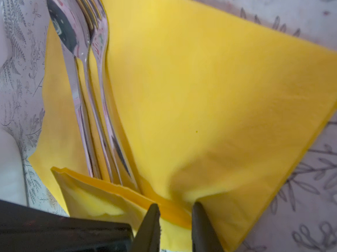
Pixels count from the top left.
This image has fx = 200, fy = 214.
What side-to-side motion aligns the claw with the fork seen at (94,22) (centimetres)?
It's 5.2 centimetres to the left.
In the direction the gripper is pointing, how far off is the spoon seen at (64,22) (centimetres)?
7.7 centimetres from the fingertips.
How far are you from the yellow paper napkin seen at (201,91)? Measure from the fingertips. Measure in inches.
Approximately 2.3 inches.
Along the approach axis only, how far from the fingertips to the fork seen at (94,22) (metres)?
Approximately 0.077 metres.
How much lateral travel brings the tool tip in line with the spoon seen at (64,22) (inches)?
Probably 2.8 inches to the left.
